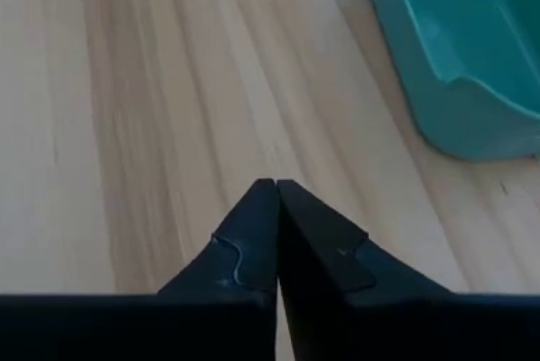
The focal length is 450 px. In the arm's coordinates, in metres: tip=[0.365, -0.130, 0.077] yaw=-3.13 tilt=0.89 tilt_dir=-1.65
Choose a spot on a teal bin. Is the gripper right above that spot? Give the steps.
Teal bin: pixel (525, 27)
Where the gripper would land: (230, 274)
Error right in the picture ≈ 0.170 m
Error up in the picture ≈ 0.139 m
Picture right, in the arm's axes = (cos(yaw), sin(yaw)) = (cos(-3.13), sin(-3.13)) = (-1.000, -0.012)
Picture up, in the arm's axes = (-sin(yaw), cos(yaw)) = (0.012, -1.000)
Move = error right × picture right + error up × picture up = 0.170 × (-1.000, -0.012) + 0.139 × (0.012, -1.000) = (-0.168, -0.141) m
Target = tip + move = (0.365, -0.130) + (-0.168, -0.141) = (0.197, -0.271) m
Distance to move = √((-0.168)² + (-0.141)²) = 0.219 m
Lined up (within 0.02 m)? 0.219 ≥ 0.02, so no
